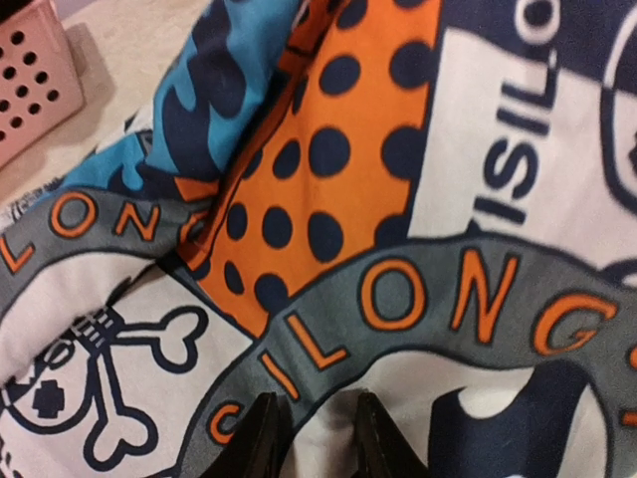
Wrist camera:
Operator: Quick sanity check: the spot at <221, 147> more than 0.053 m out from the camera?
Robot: Yes.
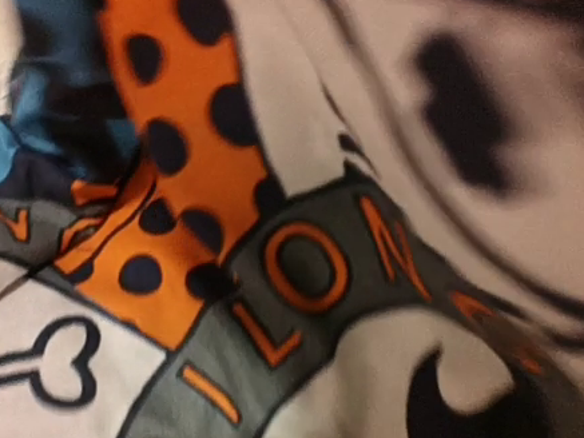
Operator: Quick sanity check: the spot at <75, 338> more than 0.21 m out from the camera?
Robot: No.
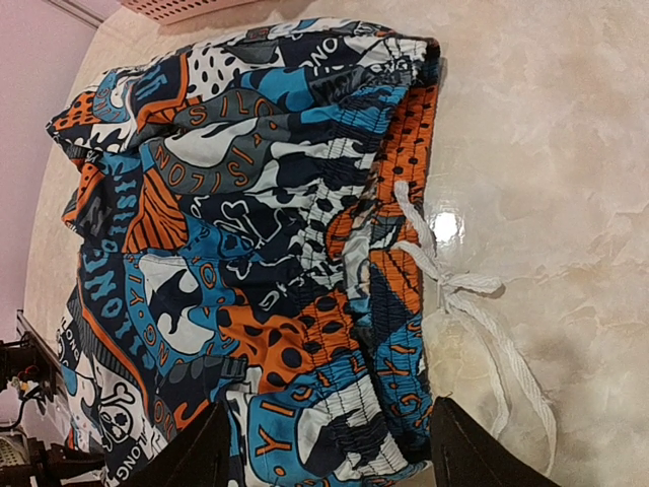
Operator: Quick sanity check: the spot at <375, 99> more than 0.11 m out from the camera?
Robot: Yes.
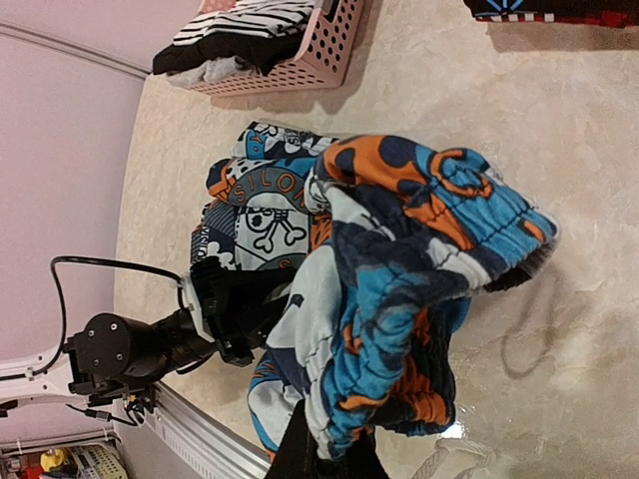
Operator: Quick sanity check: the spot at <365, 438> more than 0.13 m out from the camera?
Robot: No.
